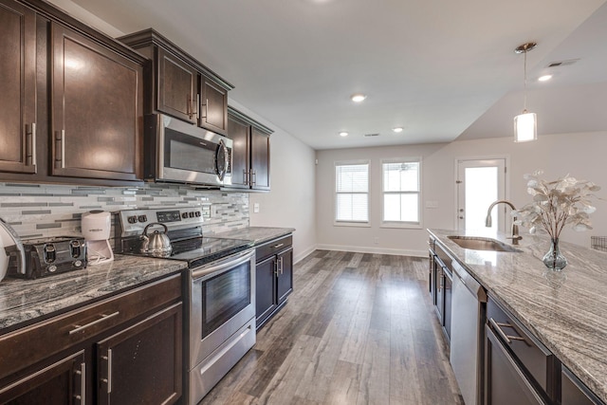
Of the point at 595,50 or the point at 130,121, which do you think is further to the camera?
the point at 595,50

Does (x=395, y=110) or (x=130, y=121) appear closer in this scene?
(x=130, y=121)

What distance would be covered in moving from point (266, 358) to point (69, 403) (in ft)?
4.49

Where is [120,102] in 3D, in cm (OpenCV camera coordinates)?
(-106, -58, 154)

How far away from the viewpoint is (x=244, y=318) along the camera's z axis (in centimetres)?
212

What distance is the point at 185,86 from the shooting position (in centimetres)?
189

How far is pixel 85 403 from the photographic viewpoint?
1.06m

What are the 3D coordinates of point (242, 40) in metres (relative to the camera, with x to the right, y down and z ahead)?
(-0.45, -1.19, 1.96)

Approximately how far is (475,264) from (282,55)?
80.5 inches

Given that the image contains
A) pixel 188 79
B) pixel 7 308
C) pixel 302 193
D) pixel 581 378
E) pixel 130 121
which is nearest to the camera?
pixel 581 378

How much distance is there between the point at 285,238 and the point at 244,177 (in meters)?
0.84

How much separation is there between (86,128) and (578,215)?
2542 mm

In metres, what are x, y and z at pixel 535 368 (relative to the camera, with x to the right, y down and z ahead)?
(0.75, 0.54, 0.87)

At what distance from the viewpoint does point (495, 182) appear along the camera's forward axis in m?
5.30

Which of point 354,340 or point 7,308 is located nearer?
point 7,308

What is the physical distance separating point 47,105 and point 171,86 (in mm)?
712

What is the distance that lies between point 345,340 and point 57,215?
2298 mm

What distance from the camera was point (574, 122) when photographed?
4609mm

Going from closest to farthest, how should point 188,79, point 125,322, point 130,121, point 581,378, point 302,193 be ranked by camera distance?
point 581,378 < point 125,322 < point 130,121 < point 188,79 < point 302,193

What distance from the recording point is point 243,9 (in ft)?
5.37

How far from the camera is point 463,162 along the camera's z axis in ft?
17.9

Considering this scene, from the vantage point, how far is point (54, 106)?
1234 mm

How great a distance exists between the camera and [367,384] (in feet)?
6.07
